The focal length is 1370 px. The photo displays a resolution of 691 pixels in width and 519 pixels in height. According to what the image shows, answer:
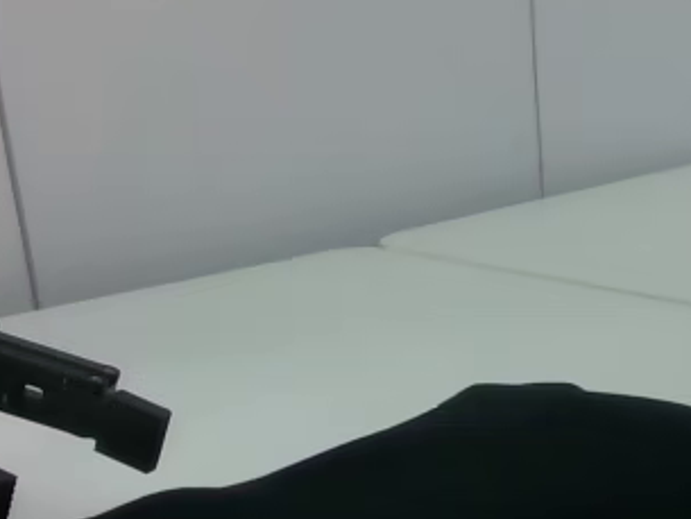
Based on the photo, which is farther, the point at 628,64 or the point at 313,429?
the point at 628,64

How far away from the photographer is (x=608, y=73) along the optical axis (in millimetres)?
1068

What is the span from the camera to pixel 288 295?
792 millimetres

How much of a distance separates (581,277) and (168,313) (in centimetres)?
23.1

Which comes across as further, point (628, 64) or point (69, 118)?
point (628, 64)

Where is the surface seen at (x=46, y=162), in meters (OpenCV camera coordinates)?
(-0.183, -0.059, 0.872)

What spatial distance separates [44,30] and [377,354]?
344 millimetres

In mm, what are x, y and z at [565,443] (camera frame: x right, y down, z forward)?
(78, 65, 480)

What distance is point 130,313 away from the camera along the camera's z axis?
0.787 meters

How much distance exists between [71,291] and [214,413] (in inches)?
12.91

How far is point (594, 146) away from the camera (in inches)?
42.18

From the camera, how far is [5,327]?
0.777 m

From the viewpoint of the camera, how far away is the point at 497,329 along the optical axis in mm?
669

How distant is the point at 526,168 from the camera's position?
3.422ft

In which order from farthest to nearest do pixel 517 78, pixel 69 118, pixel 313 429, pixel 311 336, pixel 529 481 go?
pixel 517 78
pixel 69 118
pixel 311 336
pixel 313 429
pixel 529 481

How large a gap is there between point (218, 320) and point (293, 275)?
0.357 feet

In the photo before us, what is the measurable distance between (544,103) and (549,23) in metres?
0.058

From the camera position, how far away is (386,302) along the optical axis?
0.748 meters

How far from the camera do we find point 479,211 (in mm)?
1031

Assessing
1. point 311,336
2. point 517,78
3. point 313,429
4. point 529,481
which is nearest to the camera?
point 529,481

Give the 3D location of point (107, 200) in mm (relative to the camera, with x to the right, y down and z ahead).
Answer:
(-150, -36, 893)

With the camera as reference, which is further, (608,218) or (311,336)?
(608,218)

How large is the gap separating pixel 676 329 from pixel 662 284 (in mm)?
93
